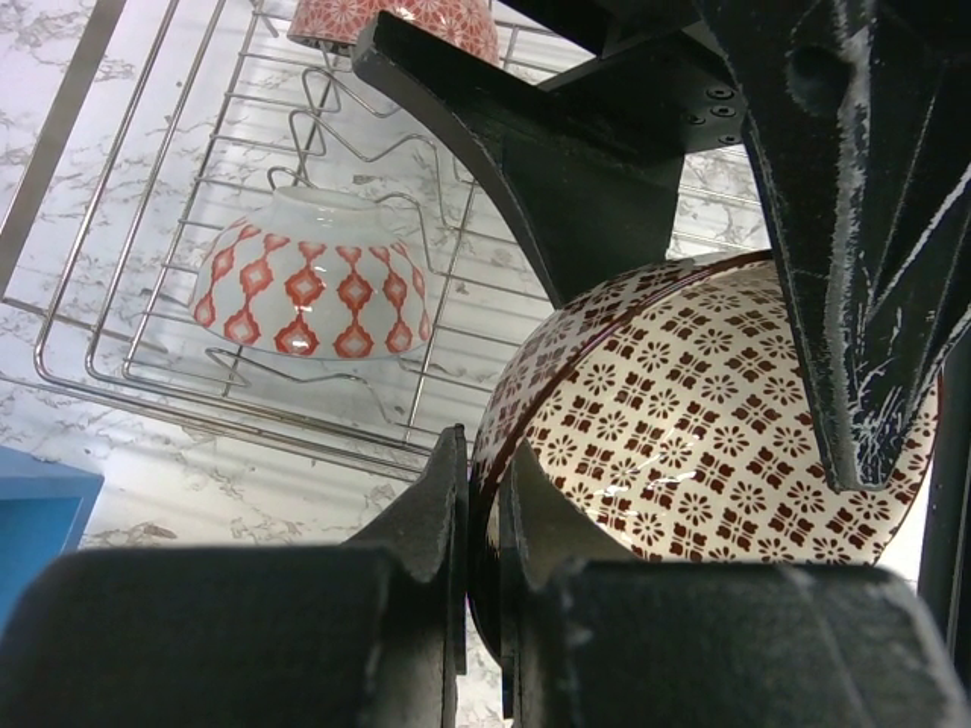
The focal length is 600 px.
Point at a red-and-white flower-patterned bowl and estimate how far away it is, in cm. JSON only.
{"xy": [305, 276], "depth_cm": 24.5}
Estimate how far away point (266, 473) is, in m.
0.355
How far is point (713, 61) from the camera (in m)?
0.131
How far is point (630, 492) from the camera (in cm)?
17.0
